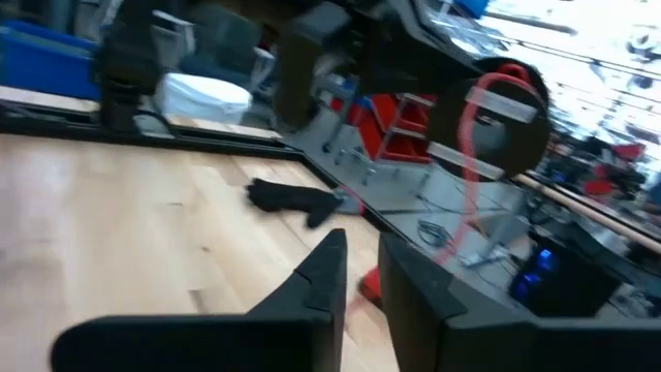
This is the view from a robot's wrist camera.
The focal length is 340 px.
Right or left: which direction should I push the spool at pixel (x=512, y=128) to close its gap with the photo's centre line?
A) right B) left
B
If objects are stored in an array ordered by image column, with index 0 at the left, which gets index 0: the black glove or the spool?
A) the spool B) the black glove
B
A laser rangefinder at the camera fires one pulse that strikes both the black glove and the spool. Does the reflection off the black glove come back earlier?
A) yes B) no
B
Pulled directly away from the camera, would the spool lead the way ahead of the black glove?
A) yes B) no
B
